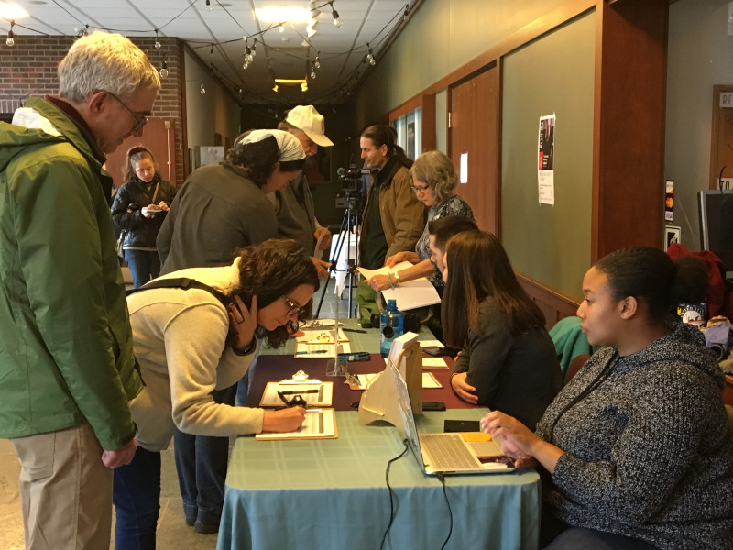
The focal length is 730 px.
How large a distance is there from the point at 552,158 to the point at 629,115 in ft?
2.22

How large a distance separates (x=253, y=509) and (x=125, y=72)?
971 mm

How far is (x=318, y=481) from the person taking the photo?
5.28 feet

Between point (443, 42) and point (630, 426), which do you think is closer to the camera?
point (630, 426)

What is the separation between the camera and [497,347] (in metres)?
2.19

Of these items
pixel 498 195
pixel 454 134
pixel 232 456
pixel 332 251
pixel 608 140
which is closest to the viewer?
pixel 232 456

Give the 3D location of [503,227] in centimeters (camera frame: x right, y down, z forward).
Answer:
(85, -29, 450)

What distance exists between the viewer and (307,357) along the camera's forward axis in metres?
2.70

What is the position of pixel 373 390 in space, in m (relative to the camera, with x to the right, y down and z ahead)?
(0.02, 0.31, 1.98)

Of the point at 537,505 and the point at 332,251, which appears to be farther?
the point at 332,251

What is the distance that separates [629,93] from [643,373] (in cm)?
163

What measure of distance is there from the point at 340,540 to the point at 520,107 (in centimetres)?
299

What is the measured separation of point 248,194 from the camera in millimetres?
2729

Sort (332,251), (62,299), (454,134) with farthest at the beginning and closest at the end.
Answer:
(332,251) > (454,134) > (62,299)

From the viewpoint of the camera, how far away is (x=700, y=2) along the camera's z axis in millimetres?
2953

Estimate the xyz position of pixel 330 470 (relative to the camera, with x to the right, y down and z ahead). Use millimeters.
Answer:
(-83, 448, 1670)

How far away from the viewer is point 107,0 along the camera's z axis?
22.1ft

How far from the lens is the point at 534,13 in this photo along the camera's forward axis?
3688 millimetres

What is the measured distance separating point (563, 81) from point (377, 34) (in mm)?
5635

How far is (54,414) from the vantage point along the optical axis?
145cm

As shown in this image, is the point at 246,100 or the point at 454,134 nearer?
the point at 454,134

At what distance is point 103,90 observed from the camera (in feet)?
5.10

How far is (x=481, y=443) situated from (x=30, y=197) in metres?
1.18
